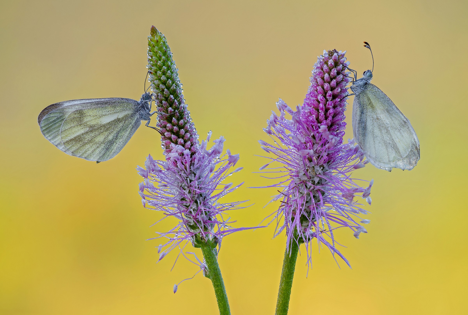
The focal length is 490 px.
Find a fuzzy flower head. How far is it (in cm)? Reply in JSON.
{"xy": [184, 167], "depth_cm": 9.8}
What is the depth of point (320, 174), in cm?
9.7
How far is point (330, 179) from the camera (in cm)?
9.8
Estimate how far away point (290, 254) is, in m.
0.09
